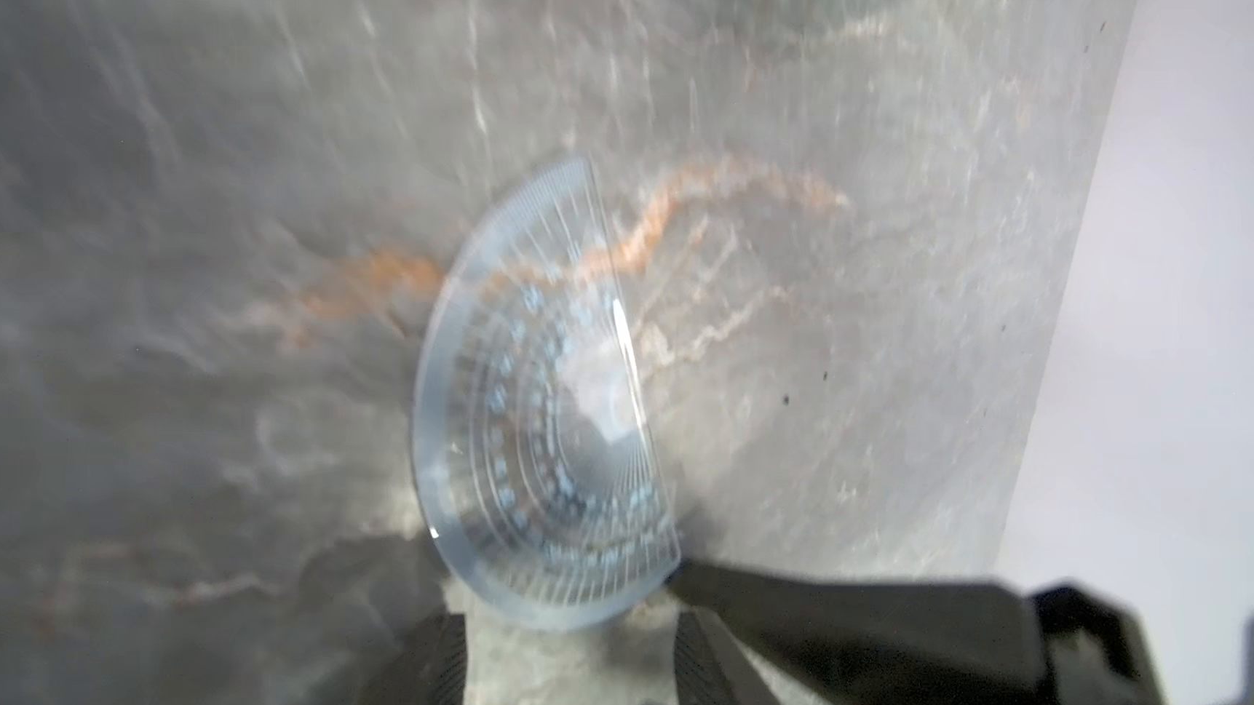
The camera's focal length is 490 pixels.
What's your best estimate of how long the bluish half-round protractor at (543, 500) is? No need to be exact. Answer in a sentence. The span of the bluish half-round protractor at (543, 500) along its longest direction is 91 millimeters.
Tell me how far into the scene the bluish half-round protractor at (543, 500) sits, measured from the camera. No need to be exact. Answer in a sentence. The bluish half-round protractor at (543, 500) sits 107 millimeters from the camera.
